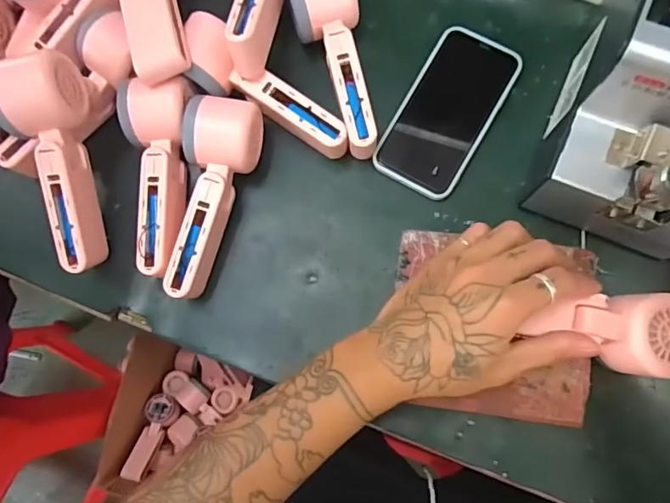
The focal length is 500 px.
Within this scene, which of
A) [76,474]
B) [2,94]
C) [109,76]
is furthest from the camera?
[76,474]

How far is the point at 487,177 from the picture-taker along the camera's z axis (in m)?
0.424

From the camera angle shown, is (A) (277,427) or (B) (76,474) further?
(B) (76,474)

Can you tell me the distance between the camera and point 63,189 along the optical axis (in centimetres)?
39.2

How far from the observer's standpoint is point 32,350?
3.696 ft

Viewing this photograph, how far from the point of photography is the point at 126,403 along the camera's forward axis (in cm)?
91.5

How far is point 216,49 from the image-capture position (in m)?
0.427

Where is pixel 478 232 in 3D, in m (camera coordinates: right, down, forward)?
(0.101, -0.013, 0.353)

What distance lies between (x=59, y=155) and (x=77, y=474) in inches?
41.59

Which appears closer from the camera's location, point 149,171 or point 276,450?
point 276,450

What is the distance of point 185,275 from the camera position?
0.398m

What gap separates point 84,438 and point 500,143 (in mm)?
830

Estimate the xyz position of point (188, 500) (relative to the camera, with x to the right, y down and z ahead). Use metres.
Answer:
(-0.094, 0.161, 0.318)

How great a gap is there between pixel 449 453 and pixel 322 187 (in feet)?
0.798

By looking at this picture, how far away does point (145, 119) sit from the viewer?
1.347 ft

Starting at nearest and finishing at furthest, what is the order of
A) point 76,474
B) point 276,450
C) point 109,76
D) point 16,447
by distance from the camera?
1. point 276,450
2. point 109,76
3. point 16,447
4. point 76,474

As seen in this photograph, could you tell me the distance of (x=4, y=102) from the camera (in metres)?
0.370

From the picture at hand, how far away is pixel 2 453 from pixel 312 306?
588 millimetres

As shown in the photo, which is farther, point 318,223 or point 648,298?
point 318,223

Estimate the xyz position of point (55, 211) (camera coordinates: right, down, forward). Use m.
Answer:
(-0.221, -0.031, 0.397)

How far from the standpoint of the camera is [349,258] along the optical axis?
42.8 cm

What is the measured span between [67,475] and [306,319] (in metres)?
1.050

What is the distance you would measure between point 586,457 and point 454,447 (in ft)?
0.338
